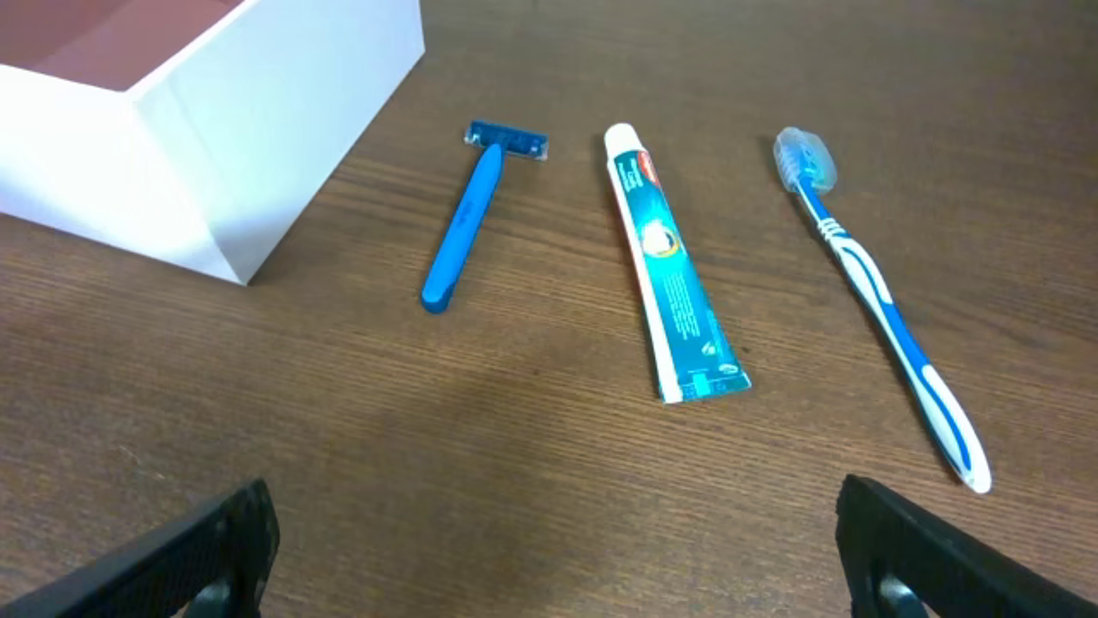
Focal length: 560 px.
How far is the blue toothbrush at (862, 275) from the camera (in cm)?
26.0
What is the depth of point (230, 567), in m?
0.083
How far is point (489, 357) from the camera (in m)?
0.224
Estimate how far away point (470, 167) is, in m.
0.287
